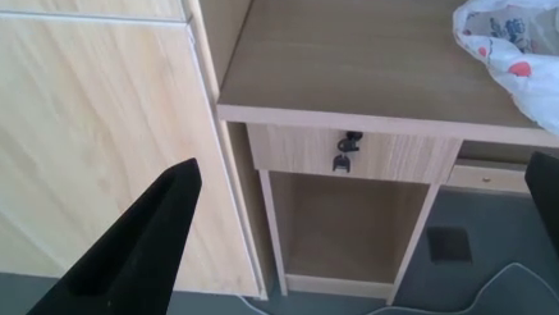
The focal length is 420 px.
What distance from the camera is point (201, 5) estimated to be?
1.548ft

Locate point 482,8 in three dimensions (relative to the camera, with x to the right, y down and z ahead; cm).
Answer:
(29.2, -21.4, 59.3)

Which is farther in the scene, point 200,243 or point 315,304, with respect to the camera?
point 315,304

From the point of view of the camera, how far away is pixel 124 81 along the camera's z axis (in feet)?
1.766

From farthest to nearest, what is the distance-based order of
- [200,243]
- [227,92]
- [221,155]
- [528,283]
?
[528,283] > [200,243] > [221,155] > [227,92]

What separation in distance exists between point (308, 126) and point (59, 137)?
0.360 meters

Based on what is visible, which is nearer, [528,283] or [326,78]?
[326,78]

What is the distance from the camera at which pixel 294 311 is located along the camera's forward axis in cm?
105.4

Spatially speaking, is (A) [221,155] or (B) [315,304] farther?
(B) [315,304]

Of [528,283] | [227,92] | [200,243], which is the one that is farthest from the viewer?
[528,283]

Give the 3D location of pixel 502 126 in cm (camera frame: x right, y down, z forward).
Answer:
(27.6, -3.9, 50.2)

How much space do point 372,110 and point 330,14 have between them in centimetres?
21.6

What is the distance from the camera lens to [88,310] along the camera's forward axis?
8.3 centimetres

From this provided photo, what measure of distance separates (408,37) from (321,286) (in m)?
0.644

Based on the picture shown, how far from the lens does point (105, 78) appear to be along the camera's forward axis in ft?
1.769

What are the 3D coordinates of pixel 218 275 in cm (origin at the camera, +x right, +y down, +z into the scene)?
(-13.5, 26.5, 93.5)

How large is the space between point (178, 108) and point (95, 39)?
0.118m

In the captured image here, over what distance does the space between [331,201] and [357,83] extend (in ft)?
1.969

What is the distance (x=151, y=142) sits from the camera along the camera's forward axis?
2.024ft

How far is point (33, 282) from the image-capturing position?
3.801 ft

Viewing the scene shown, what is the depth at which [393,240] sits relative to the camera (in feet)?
3.274

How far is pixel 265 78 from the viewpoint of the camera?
0.574m

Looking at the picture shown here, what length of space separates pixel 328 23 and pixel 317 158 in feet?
0.684
